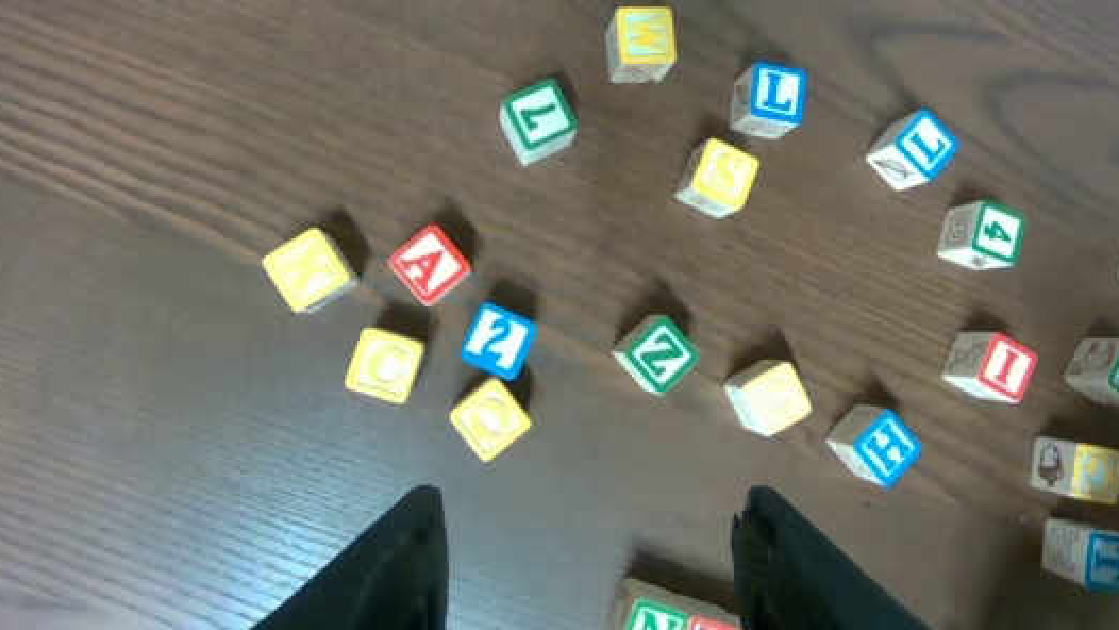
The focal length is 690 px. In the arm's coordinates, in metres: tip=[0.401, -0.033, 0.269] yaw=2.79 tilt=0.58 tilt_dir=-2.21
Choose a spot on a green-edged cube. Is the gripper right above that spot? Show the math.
Green-edged cube: at (541, 124)
Spot straight below the gripper: (489, 399)
Gap right in the image ≈ 0.023 m
Gap up in the image ≈ 0.137 m
Image right, in the arm's axes = (cos(yaw), sin(yaw)) = (cos(2.79), sin(2.79)) = (-0.939, 0.344)
Image up, in the arm's axes = (-sin(yaw), cos(yaw)) = (-0.344, -0.939)
Move = gap right × image right + gap up × image up = 0.023 × (-0.939, 0.344) + 0.137 × (-0.344, -0.939) = (-0.069, -0.121) m
New position = tip + move = (0.401, -0.033) + (-0.069, -0.121) = (0.332, -0.154) m
Distance to move = √((-0.069)² + (-0.121)²) = 0.139 m
Lined up (within 0.02 m)? 0.139 ≥ 0.02, so no
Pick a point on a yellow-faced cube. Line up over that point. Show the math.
Yellow-faced cube: at (313, 277)
Spot straight below the gripper: (489, 399)
Gap right in the image ≈ -0.084 m
Gap up in the image ≈ 0.057 m
Image right, in the arm's axes = (cos(yaw), sin(yaw)) = (cos(2.79), sin(2.79)) = (-0.939, 0.344)
Image up, in the arm's axes = (-sin(yaw), cos(yaw)) = (-0.344, -0.939)
Move = gap right × image right + gap up × image up = -0.084 × (-0.939, 0.344) + 0.057 × (-0.344, -0.939) = (0.059, -0.082) m
New position = tip + move = (0.401, -0.033) + (0.059, -0.082) = (0.460, -0.115) m
Distance to move = √(0.059² + (-0.082)²) = 0.101 m
Lined up before the move (within 0.02 m)? 0.101 ≥ 0.02, so no
